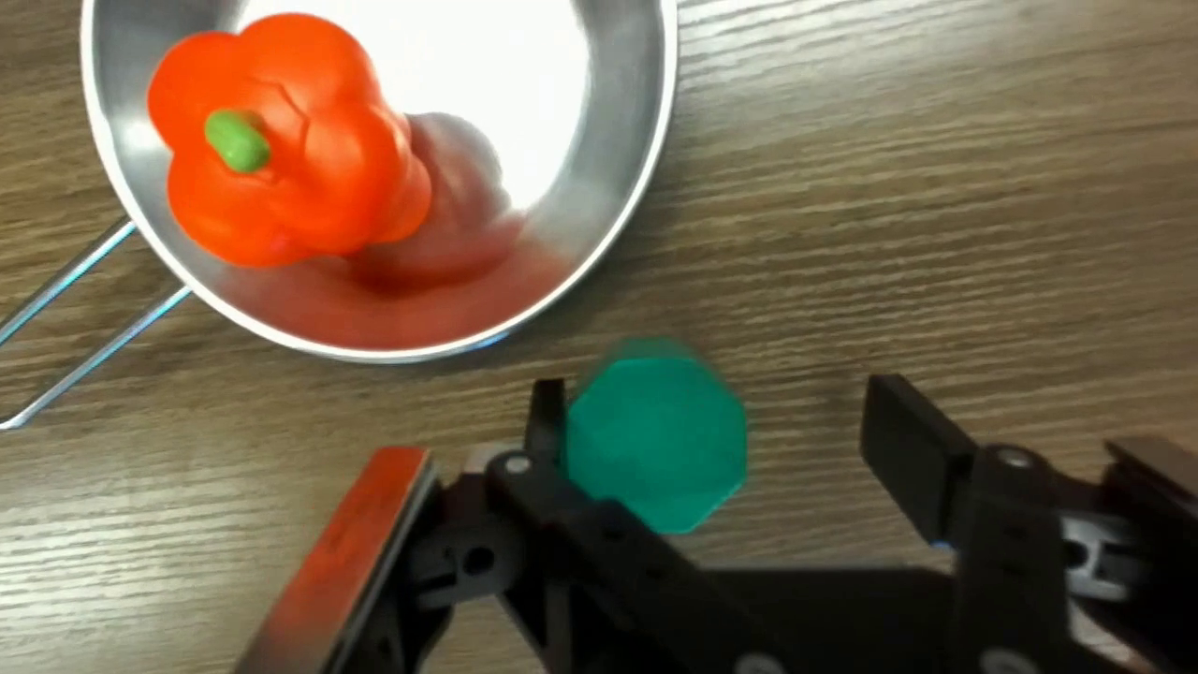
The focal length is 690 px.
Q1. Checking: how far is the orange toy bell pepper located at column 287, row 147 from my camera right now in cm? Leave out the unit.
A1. 12.7

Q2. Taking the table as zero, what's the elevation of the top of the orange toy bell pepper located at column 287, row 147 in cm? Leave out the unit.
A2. 8.0

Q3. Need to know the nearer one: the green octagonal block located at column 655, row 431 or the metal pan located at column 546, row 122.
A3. green octagonal block

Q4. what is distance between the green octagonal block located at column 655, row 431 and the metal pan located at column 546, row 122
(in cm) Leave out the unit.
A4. 9.1

